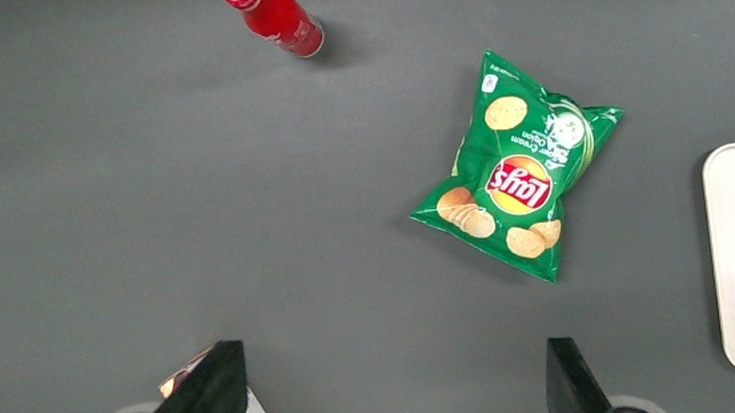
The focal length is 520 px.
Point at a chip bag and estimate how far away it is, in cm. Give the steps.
Position in the image: (530, 141)
Edge pixels: (482, 249), (552, 93)
Apparent size = √((552 - 482)² + (249 - 93)²) = 171 px
Real size ≈ 18.4 cm
Distance = focal length · real size / apparent size = 520 · 18.4 / 171 = 56.0 cm
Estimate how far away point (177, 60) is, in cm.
62.5
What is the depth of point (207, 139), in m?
0.628
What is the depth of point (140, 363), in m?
0.647
